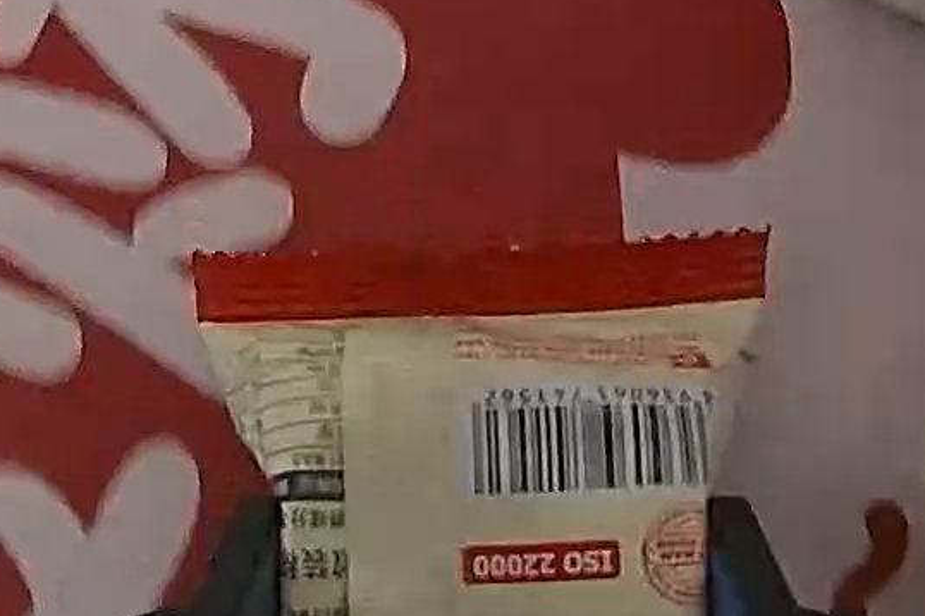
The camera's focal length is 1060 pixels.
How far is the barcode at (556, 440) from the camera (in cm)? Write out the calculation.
Physical size ≈ 2.6 cm
Edges: (466, 444), (708, 434)
Apparent size = √((708 − 466)² + (444 − 434)²) = 242 px
Distance from the camera = focal length × physical size / apparent size = 1060 × 2.6 / 242 = 11.4 cm
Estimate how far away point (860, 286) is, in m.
0.136
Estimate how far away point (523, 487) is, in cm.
10.6
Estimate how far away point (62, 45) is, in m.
0.145
